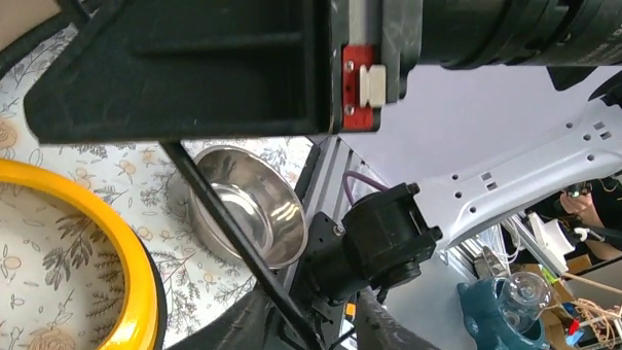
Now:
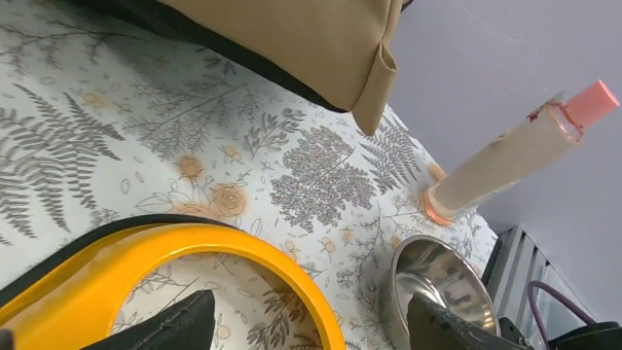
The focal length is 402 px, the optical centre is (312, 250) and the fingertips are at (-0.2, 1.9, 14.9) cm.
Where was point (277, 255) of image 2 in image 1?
[65, 183]
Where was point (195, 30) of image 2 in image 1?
out of view
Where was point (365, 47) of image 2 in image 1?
out of view
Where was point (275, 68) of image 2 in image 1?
out of view
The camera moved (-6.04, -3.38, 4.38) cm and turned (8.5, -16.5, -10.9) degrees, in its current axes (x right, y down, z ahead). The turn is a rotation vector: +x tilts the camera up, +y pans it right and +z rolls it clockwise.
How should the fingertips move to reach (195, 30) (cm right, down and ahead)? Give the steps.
Same point in image 1: out of view, so can't triangulate
Depth by eye ≈ 27.0 cm
Right of the camera ≈ -8.0 cm
Down from the camera ≈ -15.0 cm
Offset = (right, down, depth) − fingertips = (-8.0, -15.0, 27.0) − (-0.2, 1.9, 14.9) = (-7.8, -16.9, 12.1) cm
Would the fingertips close on that exact spot? no
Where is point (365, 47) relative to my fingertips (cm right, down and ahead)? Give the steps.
Same point in image 1: out of view, so can't triangulate
Depth by eye ≈ 23.1 cm
Right of the camera = (x − centre x) × depth / focal length = (365 − 312) × 23.1 / 402 = 3.0 cm
Down from the camera = (y − centre y) × depth / focal length = (47 − 250) × 23.1 / 402 = -11.7 cm
Offset = (right, down, depth) − fingertips = (3.0, -11.7, 23.1) − (-0.2, 1.9, 14.9) = (3.2, -13.6, 8.2) cm
Would the fingertips close on that exact spot? no
